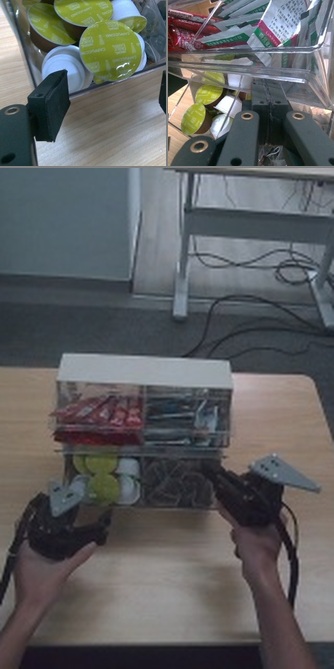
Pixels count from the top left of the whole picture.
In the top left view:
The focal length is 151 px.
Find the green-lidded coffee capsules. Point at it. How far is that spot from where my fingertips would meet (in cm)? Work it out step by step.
Where the fingertips would meet: pixel (111, 76), depth ≈ 10.8 cm
Green-lidded coffee capsules: pixel (111, 50), depth ≈ 12.2 cm
Forward = object depth - fingertip depth = 12.2 - 10.8 = 1.4 cm
Right of the fingertips ≈ 0.0 cm
Down from the fingertips ≈ -2.2 cm
Distance = √(forward² + right² + down²) = √(1.4² + 0.0² + (-2.2)²) = 2.6 cm
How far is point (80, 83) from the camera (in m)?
0.13
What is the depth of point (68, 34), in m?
0.15
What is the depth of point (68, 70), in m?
0.13
